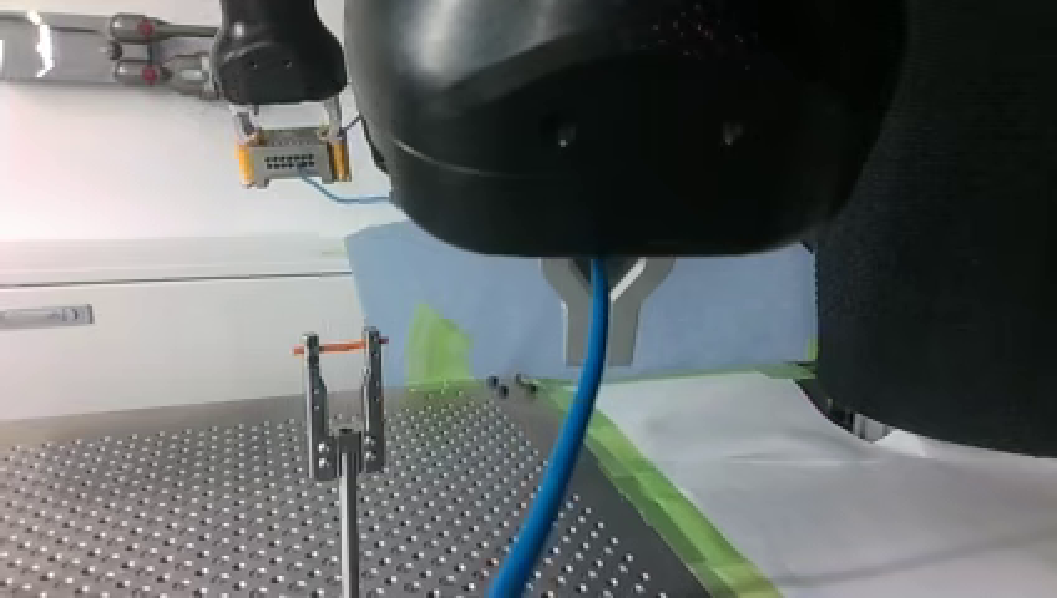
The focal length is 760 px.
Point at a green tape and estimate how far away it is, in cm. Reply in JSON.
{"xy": [437, 342], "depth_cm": 76.7}
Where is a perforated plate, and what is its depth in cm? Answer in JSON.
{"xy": [155, 512], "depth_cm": 49.7}
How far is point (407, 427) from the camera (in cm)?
65.2
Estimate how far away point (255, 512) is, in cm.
50.2
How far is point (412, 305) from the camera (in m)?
1.039
